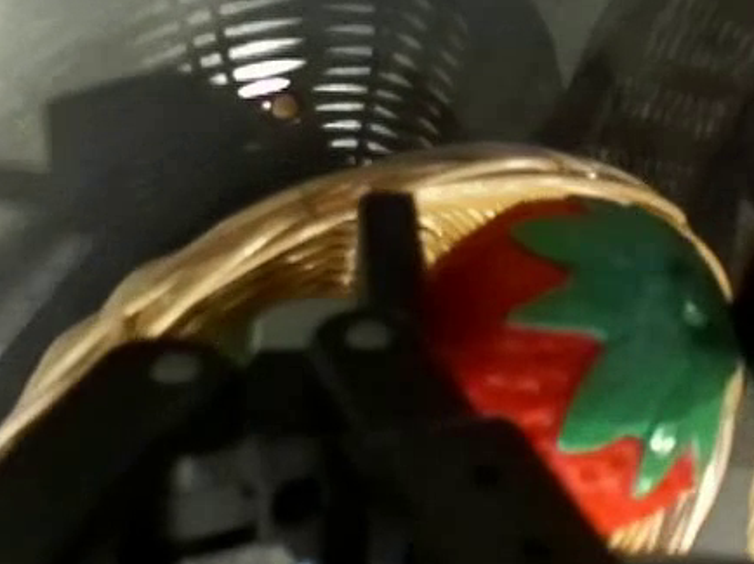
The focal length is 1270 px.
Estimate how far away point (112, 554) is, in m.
0.095
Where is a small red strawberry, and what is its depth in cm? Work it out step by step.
Location: (577, 313)
Edge pixels: (483, 227), (709, 453)
Size in the image = √((709 − 483)² + (453 − 227)²) = 320 px
True size ≈ 4.0 cm
Depth = focal length × true size / size in the image = 1270 × 4.0 / 320 = 15.9 cm
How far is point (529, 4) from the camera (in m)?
0.271
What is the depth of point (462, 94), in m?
0.277
